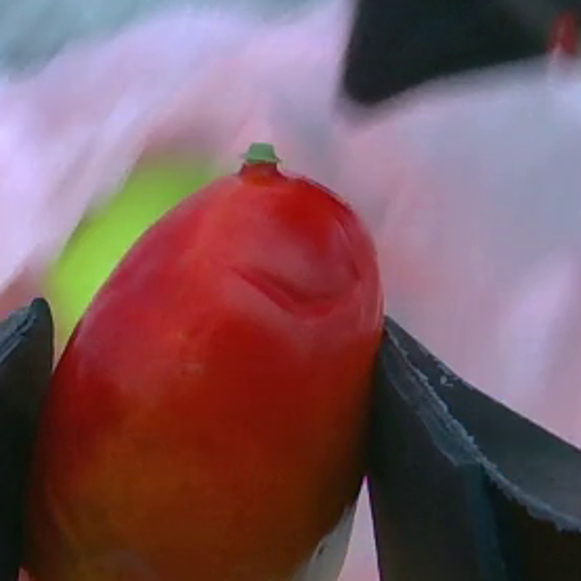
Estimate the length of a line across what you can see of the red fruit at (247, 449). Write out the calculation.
True span ≈ 4.8 cm
Endpoints: (41, 423), (361, 464)
Span in the image = √((361 − 41)² + (464 − 423)²) = 323 px
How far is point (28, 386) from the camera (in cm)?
12.7
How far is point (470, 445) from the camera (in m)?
0.086
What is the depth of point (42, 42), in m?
0.411
